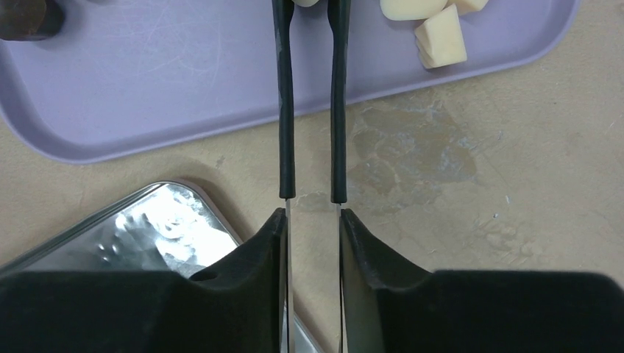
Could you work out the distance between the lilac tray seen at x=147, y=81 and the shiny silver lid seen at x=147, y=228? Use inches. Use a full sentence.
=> The lilac tray seen at x=147, y=81 and the shiny silver lid seen at x=147, y=228 sit about 3.4 in from each other.
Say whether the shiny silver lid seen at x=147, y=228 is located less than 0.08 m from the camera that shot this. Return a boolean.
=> false
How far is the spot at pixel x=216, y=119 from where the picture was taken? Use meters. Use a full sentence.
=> Measured from the camera, the spot at pixel x=216, y=119 is 0.180 m away.
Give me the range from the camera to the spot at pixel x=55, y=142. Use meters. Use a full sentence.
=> The spot at pixel x=55, y=142 sits 0.175 m from the camera.
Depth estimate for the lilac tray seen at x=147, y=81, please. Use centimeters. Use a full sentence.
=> The depth of the lilac tray seen at x=147, y=81 is 17.2 cm.
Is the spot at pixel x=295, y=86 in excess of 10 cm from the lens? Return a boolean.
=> true
